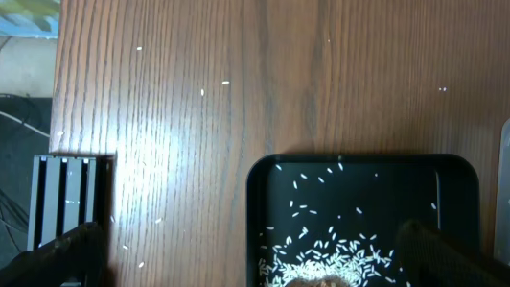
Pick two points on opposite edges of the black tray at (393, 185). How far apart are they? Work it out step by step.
Physical size ≈ 18.9 cm
Edges: (247, 226), (478, 226)
Size in the image = 478 - 247 = 231 px
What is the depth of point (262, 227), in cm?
28.8
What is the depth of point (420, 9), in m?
0.295
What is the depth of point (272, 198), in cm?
28.9
